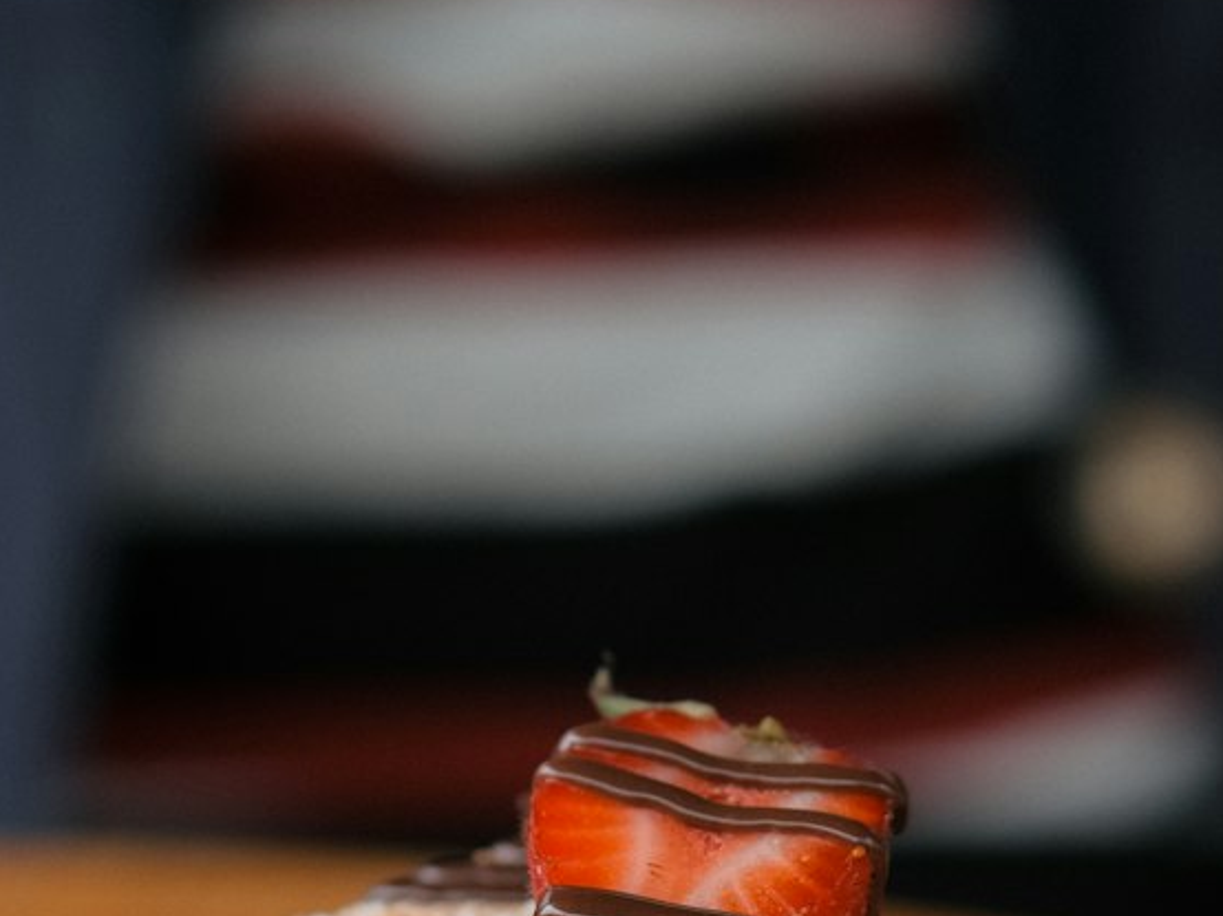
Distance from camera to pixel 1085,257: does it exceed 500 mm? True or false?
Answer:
True
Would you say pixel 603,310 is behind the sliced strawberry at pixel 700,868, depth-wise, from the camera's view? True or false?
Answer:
True
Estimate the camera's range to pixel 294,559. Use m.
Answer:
0.709 m
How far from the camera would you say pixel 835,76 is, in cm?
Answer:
70.7 cm
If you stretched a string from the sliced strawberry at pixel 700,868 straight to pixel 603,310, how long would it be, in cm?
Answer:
30.0 cm
